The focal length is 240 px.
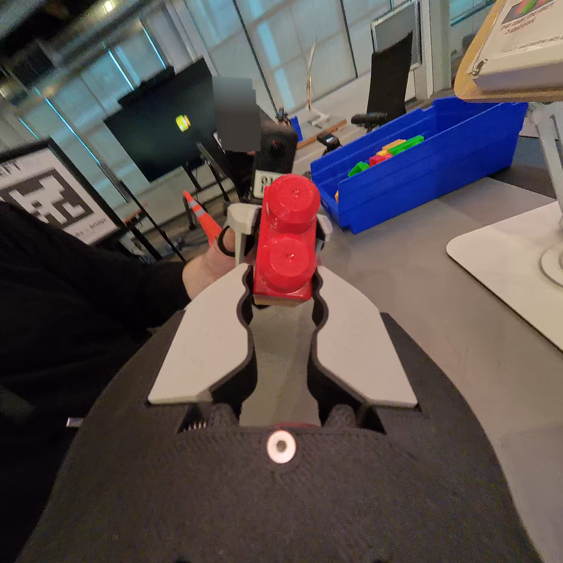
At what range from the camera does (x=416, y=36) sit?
1373 mm

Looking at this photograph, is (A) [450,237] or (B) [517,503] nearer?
(B) [517,503]

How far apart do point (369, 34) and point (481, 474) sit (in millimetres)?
5819

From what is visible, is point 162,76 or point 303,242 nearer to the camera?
point 303,242

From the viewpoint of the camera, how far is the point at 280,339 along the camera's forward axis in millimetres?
308

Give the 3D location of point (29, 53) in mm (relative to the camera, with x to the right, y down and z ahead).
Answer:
(-3414, -3092, 3200)

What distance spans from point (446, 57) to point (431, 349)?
18.480 ft

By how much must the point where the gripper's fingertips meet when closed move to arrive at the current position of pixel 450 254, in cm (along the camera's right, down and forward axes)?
(20.7, -2.6, 14.5)

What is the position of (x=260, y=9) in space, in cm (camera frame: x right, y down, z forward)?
(-32.1, -422.8, 367.2)

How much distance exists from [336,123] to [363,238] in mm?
1762

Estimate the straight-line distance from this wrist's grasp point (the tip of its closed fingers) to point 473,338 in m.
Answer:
0.19

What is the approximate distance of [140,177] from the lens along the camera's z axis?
190.67 inches

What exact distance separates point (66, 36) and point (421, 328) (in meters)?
5.43

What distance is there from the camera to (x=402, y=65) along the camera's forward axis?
99.2cm

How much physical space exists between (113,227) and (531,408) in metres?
1.04

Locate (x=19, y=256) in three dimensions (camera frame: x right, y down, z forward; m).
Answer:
(-0.319, -0.031, 0.288)

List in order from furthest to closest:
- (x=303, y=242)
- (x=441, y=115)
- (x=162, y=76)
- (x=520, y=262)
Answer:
(x=162, y=76) → (x=441, y=115) → (x=520, y=262) → (x=303, y=242)

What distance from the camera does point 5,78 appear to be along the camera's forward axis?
344.0 centimetres

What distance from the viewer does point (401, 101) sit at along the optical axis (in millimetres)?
1028

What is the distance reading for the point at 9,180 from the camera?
0.64 m

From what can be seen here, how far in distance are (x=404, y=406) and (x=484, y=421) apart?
16.7cm

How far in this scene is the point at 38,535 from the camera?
0.04m

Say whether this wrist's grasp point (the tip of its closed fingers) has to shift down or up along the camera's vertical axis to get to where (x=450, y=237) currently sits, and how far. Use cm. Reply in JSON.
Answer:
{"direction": "up", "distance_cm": 5.1}

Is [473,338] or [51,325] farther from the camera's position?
[51,325]

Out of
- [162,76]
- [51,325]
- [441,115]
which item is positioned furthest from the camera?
[162,76]

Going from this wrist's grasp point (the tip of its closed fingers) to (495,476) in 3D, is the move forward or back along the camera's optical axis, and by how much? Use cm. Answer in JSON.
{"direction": "back", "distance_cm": 9.5}

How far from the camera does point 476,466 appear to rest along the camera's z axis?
0.05m
